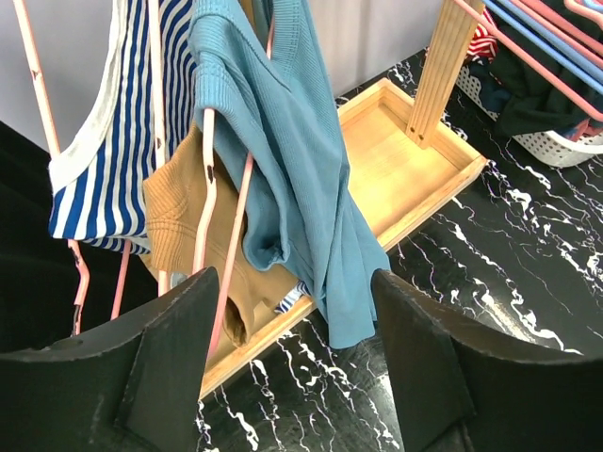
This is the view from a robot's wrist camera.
Q: Order the surface at (216, 27) and the surface at (276, 377) by distance to the camera: which is closest?
A: surface at (216, 27)
Q: What's the spatial distance between the surface at (287, 180) and the surface at (76, 155)? Report lengths in centimeters.
A: 13.6
Q: Find the distance between the surface at (569, 414) and the surface at (216, 27). Report lengths in centimeters.
A: 18.8
